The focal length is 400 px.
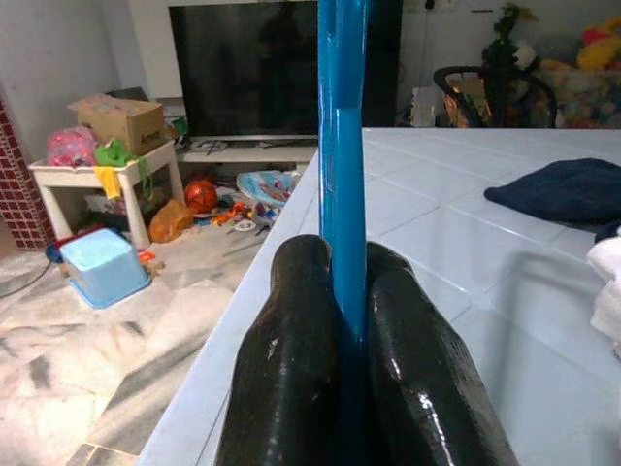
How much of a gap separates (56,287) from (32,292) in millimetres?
85

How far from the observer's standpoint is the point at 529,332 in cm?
25.0

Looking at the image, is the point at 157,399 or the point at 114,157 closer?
the point at 157,399

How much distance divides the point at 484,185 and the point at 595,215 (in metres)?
0.145

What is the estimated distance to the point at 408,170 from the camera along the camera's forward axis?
54.7 cm

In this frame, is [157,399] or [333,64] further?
[157,399]

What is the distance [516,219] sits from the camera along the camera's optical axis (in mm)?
399

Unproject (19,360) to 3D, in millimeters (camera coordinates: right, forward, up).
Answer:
(-900, 1204, -394)

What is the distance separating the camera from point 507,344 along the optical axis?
24.2cm

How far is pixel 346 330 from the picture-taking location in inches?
2.73

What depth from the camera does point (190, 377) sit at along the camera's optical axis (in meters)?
0.225

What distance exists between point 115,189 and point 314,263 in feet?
5.814

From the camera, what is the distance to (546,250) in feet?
1.126

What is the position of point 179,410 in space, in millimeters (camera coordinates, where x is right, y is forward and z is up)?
(-70, 205, -93)

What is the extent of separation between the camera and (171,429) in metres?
0.195

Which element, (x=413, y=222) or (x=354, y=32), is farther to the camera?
(x=413, y=222)

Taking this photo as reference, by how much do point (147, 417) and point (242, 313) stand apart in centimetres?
91.3
